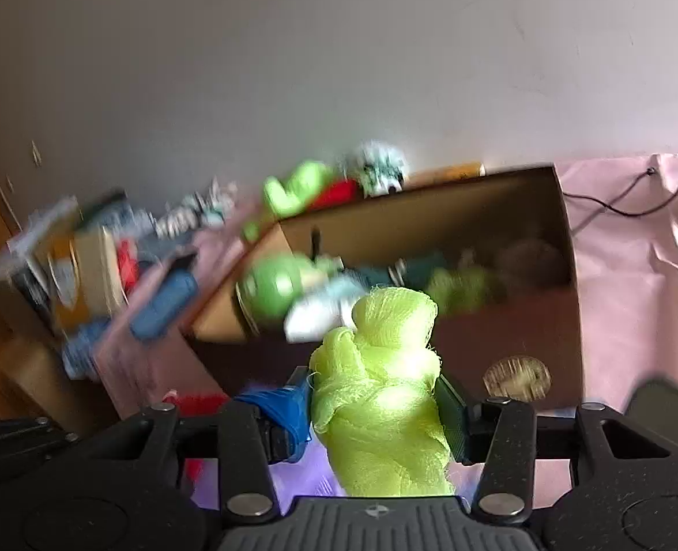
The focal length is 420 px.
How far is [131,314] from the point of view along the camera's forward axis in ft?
2.559

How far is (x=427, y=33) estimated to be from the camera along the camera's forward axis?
583 millimetres

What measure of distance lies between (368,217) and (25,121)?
5.457 feet

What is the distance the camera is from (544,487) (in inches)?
8.80

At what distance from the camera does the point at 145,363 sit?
0.610 meters

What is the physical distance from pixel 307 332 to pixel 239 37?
0.674m

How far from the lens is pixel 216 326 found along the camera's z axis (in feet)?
1.335

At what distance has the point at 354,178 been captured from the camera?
71.9cm

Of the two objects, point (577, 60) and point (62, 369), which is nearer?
point (577, 60)

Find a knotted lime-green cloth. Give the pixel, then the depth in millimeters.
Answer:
(379, 361), 133 millimeters

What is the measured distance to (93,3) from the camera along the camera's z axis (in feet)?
2.723

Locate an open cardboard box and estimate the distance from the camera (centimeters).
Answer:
[564, 222], 29.0 centimeters

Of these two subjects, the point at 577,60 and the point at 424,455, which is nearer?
the point at 424,455

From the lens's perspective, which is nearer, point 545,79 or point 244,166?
point 545,79

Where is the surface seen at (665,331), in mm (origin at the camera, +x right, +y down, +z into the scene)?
(268, 47, 279)

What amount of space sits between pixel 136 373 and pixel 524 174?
608 millimetres

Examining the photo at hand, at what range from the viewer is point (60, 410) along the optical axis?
3.492 ft

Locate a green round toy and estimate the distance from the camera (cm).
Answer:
(275, 283), 40.8 cm

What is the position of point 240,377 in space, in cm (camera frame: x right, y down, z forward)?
(-8.6, 8.8, 35.8)

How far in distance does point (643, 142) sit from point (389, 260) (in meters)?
0.445
